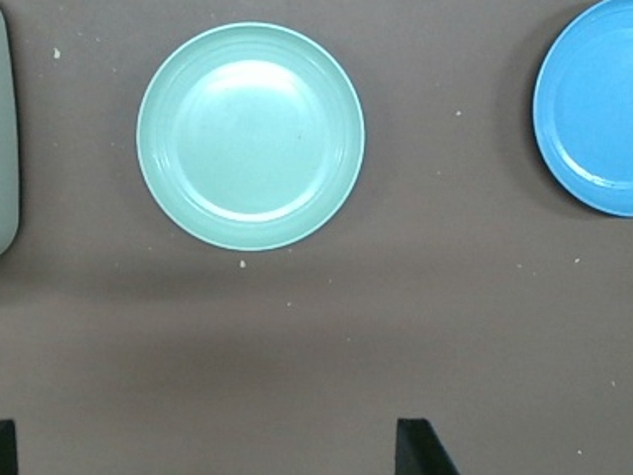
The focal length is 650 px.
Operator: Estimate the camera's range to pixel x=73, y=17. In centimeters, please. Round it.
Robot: I'd say 54 cm.
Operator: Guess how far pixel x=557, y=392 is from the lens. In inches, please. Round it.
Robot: Pixel x=557, y=392 sits about 26 in away.
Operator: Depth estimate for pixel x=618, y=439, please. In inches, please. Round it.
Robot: Roughly 26 in from the viewpoint.
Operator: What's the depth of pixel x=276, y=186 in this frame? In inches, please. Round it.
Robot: Depth: 23 in.
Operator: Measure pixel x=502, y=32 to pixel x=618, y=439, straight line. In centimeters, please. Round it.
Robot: Straight line: 41 cm.
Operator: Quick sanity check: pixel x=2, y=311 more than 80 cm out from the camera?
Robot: no
